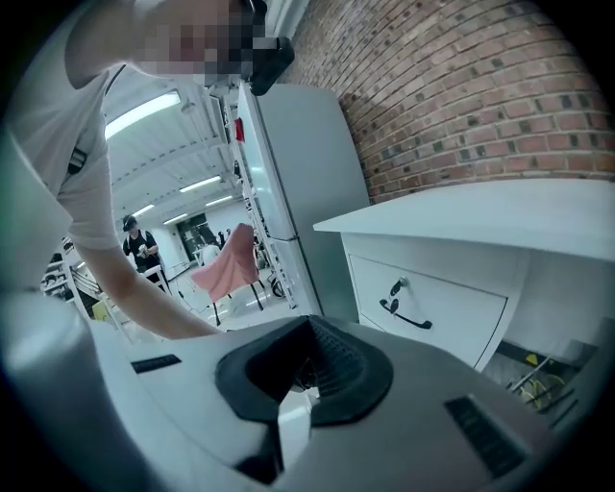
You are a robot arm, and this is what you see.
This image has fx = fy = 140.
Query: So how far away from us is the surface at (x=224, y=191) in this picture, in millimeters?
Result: I'd estimate 4081 millimeters.
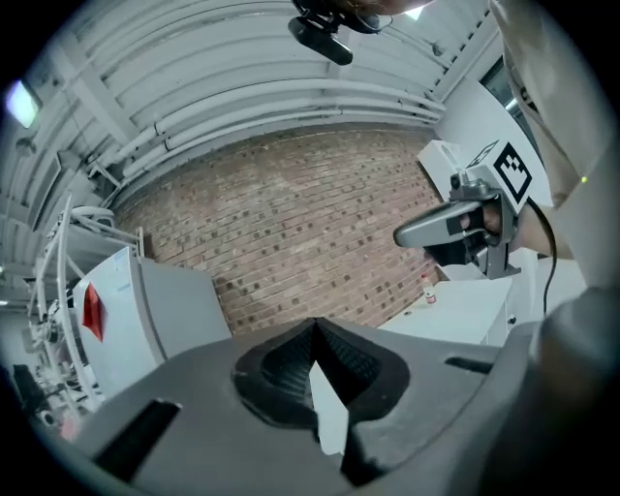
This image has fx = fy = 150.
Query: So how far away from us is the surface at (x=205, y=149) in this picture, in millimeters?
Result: I'd estimate 1018 millimeters.
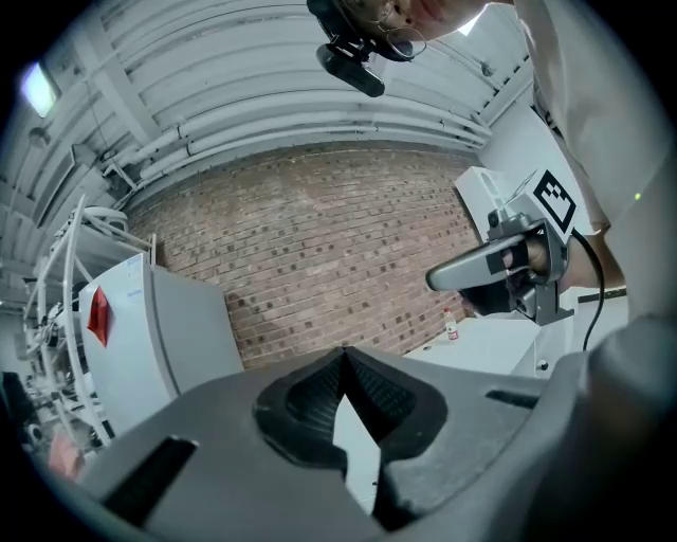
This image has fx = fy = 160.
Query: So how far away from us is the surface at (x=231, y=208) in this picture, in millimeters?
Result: I'd estimate 967 millimeters.
